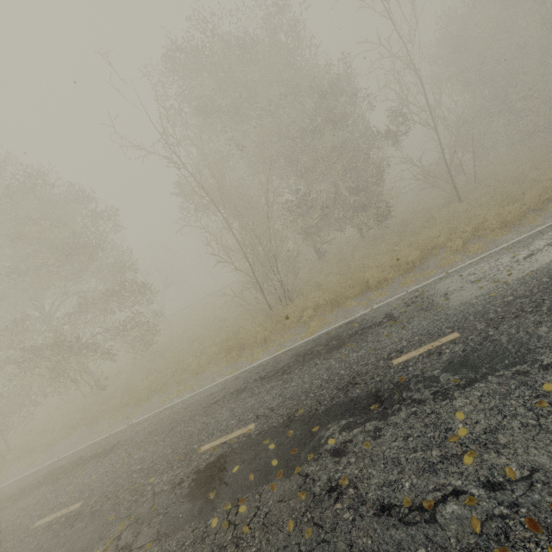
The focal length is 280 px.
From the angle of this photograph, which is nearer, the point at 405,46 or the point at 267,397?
the point at 267,397

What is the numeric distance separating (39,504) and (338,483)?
937 centimetres

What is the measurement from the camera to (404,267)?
11.4 m

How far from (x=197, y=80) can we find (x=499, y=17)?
1945 centimetres

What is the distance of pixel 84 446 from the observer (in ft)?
35.6

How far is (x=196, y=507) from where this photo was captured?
507cm

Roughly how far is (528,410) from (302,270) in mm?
20040

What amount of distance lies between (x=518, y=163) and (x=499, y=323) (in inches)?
803

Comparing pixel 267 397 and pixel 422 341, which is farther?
pixel 267 397

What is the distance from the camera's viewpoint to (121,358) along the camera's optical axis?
91.7 ft

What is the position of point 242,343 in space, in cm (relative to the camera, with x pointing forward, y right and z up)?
(1328, -160, -326)

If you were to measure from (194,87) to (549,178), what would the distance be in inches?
778

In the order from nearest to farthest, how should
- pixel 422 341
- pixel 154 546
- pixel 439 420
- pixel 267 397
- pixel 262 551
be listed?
pixel 262 551 < pixel 439 420 < pixel 154 546 < pixel 422 341 < pixel 267 397

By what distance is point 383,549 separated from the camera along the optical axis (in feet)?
10.5

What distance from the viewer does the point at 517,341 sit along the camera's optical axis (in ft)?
16.3

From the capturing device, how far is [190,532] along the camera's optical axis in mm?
4652

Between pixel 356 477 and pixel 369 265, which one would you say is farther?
pixel 369 265

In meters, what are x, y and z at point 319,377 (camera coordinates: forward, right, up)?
(7.00, 1.11, -2.57)

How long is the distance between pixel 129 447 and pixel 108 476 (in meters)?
1.06

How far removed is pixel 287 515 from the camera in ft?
13.5

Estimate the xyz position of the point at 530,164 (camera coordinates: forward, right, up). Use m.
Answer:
(17.16, 15.84, 6.94)

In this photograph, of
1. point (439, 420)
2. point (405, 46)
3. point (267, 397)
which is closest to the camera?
point (439, 420)

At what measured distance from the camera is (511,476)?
323 cm
